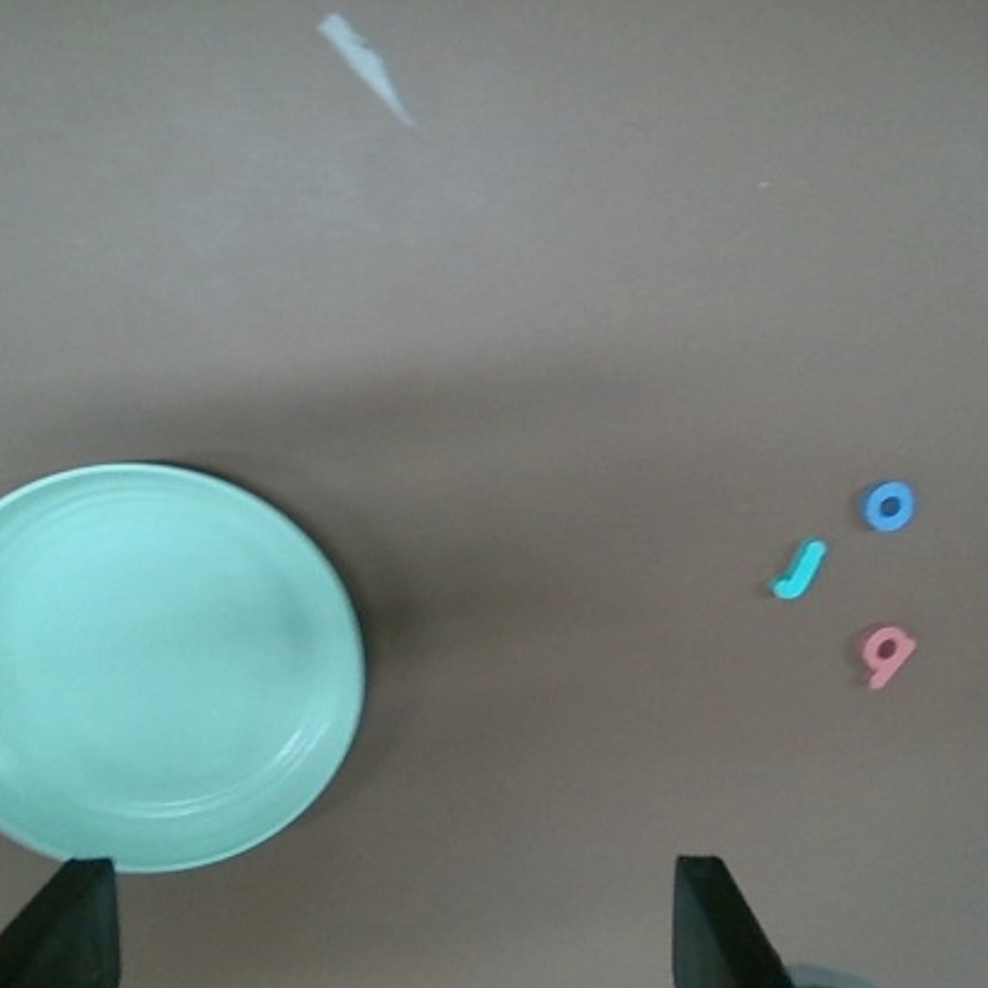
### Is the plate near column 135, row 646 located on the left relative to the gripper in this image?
yes

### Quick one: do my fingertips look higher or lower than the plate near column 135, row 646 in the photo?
lower

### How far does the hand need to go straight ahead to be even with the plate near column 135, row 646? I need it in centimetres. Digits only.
27.5

